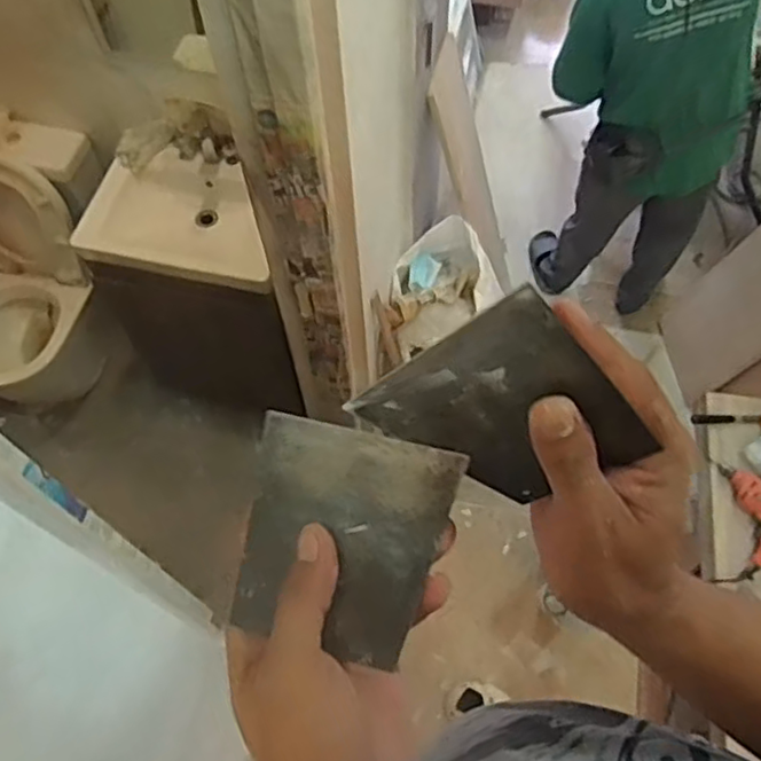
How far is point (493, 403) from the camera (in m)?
0.305
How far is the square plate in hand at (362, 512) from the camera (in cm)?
33.5
